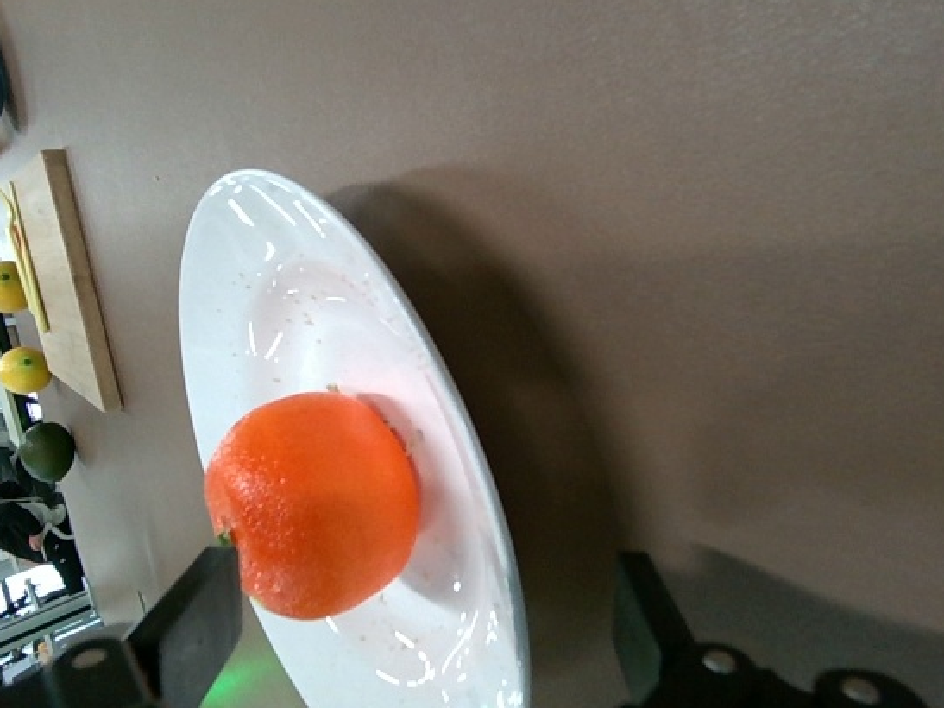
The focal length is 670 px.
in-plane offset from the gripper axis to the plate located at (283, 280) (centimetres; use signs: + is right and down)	[-6.1, -6.6]
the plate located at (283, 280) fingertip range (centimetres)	13.1
